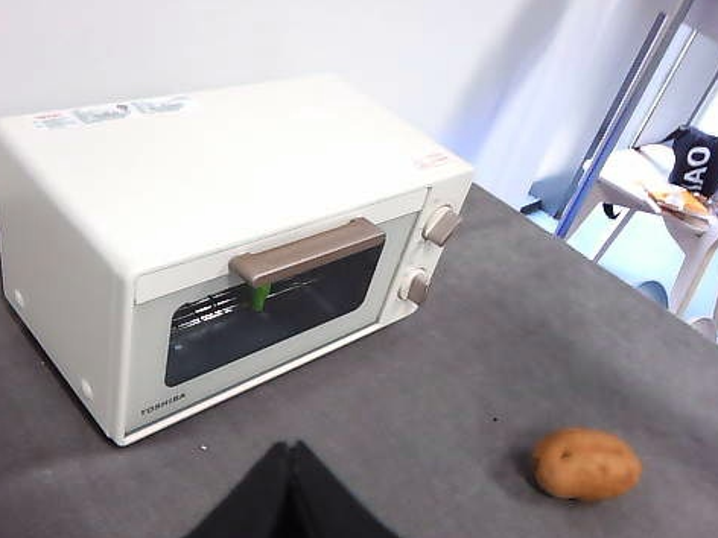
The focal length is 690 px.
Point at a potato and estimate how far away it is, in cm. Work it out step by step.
Position in the image: (584, 467)
Edge pixels: (533, 465), (641, 465)
Size in the image = 641 - 533 = 108 px
True size ≈ 9.1 cm
Distance from the camera = focal length · true size / size in the image = 690 · 9.1 / 108 = 58.1 cm
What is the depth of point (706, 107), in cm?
282.9
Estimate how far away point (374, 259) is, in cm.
61.8
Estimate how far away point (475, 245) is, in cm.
92.8
